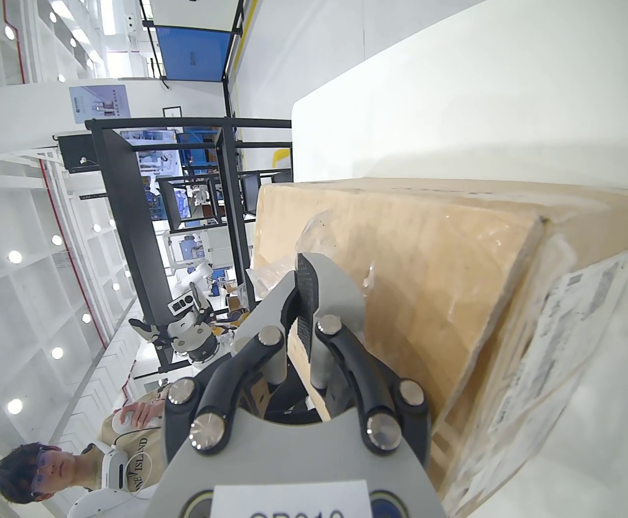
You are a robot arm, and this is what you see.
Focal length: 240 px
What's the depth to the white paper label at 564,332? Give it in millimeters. 88
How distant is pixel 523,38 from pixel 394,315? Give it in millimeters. 234
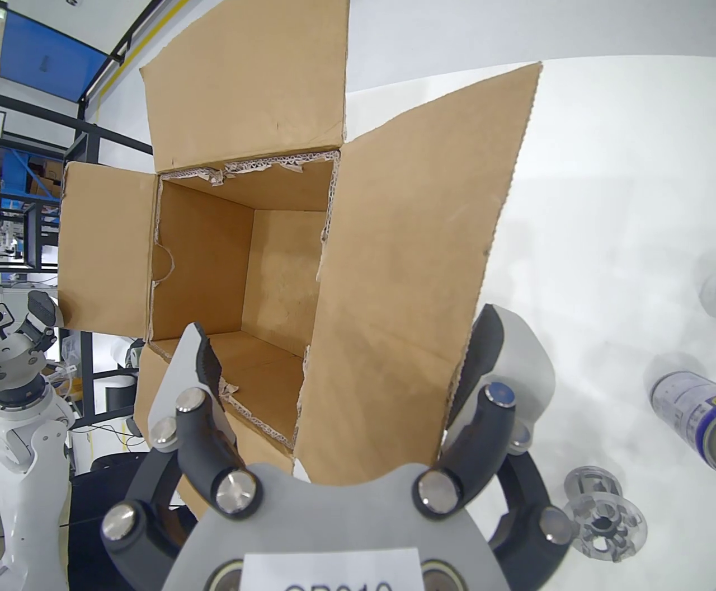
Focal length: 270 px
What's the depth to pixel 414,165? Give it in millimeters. 115
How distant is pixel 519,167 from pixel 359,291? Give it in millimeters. 234
